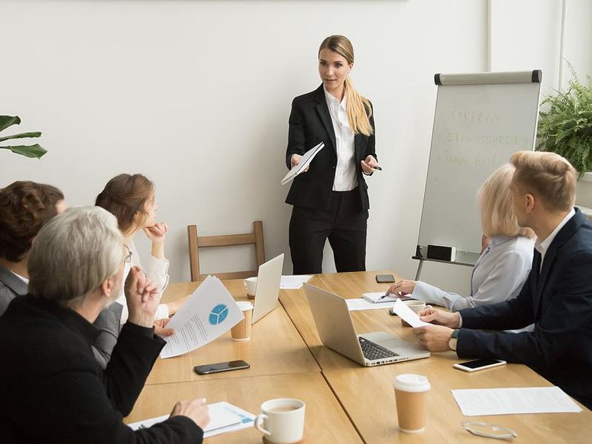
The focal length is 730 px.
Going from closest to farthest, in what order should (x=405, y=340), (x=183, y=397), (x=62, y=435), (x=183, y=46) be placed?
1. (x=62, y=435)
2. (x=183, y=397)
3. (x=405, y=340)
4. (x=183, y=46)

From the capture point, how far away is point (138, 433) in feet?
5.12

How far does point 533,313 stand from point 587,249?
44 cm

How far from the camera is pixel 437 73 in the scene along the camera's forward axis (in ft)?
15.2

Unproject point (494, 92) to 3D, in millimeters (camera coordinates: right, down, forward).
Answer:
(1155, -756, 4270)

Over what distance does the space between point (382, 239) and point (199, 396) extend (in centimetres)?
302

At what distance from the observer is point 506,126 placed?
13.8ft

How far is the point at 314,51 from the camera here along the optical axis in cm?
460

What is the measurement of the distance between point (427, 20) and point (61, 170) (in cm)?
249

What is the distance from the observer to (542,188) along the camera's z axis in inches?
91.2

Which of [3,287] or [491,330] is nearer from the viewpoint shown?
[3,287]

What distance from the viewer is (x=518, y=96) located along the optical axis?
13.7ft

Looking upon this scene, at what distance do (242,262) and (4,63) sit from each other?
1880mm

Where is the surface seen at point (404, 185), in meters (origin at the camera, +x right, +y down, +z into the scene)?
(0.72, -0.24, 4.85)

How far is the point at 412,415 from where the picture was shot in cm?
170

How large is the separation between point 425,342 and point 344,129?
223 cm

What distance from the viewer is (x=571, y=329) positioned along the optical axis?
219 centimetres

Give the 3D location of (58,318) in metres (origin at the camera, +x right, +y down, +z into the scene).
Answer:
(-0.51, 0.21, 1.55)

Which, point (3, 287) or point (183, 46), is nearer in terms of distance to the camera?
point (3, 287)

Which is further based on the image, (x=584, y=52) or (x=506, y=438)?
(x=584, y=52)

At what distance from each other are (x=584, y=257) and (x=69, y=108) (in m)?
3.22

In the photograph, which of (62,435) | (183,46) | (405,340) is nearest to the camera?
(62,435)

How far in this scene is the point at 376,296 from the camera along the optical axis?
119 inches
